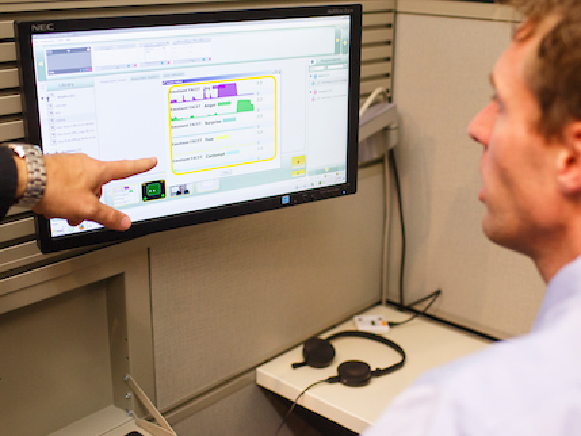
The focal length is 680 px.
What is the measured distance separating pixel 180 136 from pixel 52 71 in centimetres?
19

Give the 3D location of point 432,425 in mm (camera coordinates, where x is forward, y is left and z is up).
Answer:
(524, -110, -160)

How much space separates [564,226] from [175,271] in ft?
2.05

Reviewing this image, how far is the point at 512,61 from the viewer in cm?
69

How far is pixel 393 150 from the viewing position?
1406 millimetres

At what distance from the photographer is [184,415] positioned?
1.17 meters

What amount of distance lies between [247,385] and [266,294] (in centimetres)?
17

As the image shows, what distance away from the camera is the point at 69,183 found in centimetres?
79

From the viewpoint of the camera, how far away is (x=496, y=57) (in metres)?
1.21

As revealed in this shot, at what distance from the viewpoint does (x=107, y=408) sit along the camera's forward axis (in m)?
1.12

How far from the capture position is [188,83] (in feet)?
3.02

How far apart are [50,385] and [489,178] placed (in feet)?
2.34

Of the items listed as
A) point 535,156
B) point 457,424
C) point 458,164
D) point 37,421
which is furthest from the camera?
point 458,164

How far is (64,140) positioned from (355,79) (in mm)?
482

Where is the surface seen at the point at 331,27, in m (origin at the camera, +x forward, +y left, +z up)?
(1.05, -0.06, 0.29)

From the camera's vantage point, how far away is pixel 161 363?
111 cm

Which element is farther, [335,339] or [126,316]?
[335,339]

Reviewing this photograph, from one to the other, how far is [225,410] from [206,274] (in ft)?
0.91

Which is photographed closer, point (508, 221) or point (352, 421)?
point (508, 221)

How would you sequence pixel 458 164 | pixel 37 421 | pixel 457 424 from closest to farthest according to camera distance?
pixel 457 424 < pixel 37 421 < pixel 458 164

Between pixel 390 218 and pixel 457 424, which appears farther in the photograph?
pixel 390 218

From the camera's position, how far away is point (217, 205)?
3.30 ft

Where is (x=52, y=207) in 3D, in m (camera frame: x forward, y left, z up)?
(0.79, 0.27, 0.01)
